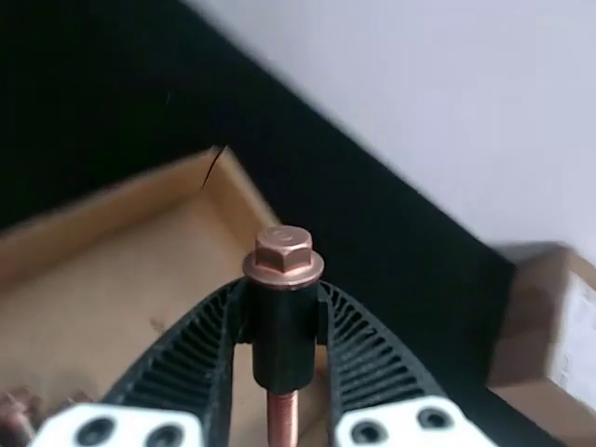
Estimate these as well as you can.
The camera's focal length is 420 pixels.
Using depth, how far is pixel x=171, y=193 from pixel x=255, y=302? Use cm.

15.0 centimetres

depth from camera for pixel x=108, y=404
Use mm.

78 millimetres

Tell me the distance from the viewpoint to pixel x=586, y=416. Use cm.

27.0 centimetres

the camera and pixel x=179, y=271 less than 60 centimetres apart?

yes

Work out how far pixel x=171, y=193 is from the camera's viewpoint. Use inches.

9.8 inches

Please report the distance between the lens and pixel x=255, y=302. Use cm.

11.7 centimetres

